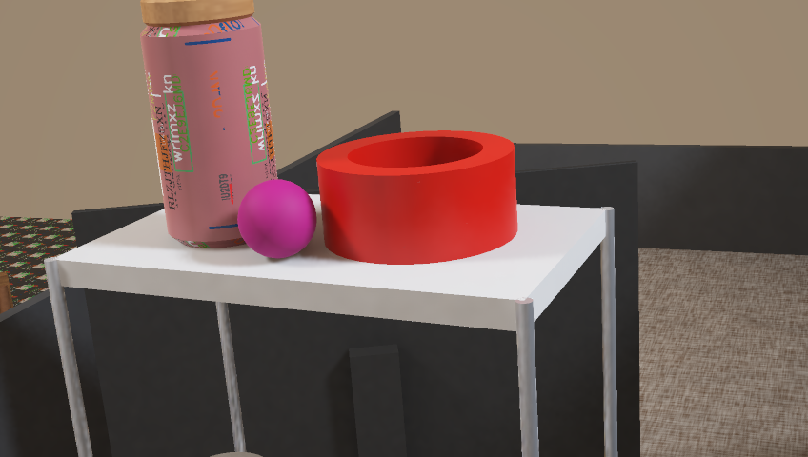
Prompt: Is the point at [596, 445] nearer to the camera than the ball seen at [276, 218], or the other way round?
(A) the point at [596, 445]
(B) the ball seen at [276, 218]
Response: (B)

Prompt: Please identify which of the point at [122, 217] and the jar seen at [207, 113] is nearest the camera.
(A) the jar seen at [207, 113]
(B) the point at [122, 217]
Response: (A)

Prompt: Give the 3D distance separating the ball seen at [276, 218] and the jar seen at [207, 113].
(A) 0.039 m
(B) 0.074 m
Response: (B)

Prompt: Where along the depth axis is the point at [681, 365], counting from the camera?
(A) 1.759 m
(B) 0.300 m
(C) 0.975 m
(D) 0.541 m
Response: (A)

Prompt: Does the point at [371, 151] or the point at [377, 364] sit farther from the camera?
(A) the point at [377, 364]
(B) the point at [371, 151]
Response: (A)

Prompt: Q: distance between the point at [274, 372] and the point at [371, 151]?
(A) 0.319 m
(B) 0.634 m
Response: (B)

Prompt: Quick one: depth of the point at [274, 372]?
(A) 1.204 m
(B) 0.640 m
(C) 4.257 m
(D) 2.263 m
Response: (A)

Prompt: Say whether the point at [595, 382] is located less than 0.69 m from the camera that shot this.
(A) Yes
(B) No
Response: (B)

